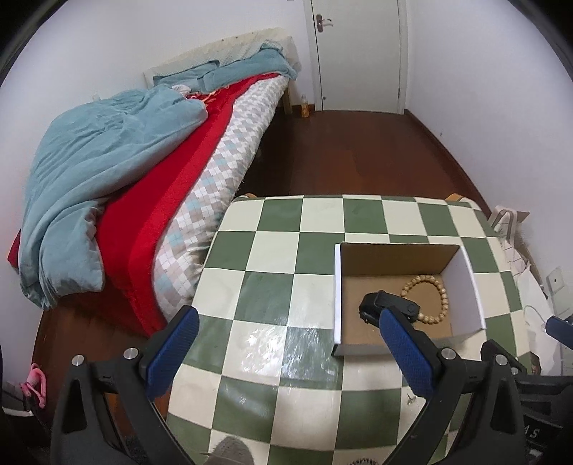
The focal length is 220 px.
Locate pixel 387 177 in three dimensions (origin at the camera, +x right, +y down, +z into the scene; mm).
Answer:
(579, -378, 1150)

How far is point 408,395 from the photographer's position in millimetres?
191

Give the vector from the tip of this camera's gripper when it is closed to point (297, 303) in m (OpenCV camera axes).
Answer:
(0.013, 0.048, 0.163)

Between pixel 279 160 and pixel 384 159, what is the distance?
699 millimetres

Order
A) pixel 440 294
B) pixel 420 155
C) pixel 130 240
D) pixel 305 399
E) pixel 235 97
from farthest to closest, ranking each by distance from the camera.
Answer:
1. pixel 420 155
2. pixel 235 97
3. pixel 130 240
4. pixel 440 294
5. pixel 305 399

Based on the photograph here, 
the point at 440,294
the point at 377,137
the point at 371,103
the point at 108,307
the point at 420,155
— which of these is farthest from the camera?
the point at 371,103

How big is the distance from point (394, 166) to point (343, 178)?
381 millimetres

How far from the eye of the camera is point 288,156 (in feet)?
4.545

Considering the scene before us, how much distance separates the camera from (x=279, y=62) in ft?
4.388

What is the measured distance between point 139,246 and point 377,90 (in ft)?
7.593

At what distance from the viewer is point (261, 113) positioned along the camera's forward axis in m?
0.853

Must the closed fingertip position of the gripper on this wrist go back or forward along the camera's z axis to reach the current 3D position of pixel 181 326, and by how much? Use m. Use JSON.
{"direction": "back", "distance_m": 0.045}

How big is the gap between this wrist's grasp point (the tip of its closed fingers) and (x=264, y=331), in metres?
0.168

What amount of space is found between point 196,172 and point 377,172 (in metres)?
1.056

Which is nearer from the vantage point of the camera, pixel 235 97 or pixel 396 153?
pixel 235 97

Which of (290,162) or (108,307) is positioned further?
(290,162)

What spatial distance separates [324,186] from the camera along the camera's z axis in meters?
1.146

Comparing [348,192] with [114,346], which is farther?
[348,192]

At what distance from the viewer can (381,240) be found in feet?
1.116

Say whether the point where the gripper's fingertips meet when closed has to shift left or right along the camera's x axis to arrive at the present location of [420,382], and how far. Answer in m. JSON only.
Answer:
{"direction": "right", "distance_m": 0.050}

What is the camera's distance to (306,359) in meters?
0.244

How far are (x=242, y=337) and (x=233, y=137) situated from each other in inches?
23.94

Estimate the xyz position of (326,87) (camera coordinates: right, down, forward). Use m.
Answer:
(0.374, -1.509, 1.723)

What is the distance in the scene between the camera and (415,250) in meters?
0.250

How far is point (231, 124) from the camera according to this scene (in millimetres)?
691

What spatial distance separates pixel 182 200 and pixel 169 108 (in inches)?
17.11

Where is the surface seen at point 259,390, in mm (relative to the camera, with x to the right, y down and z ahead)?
(-35, 181, 224)
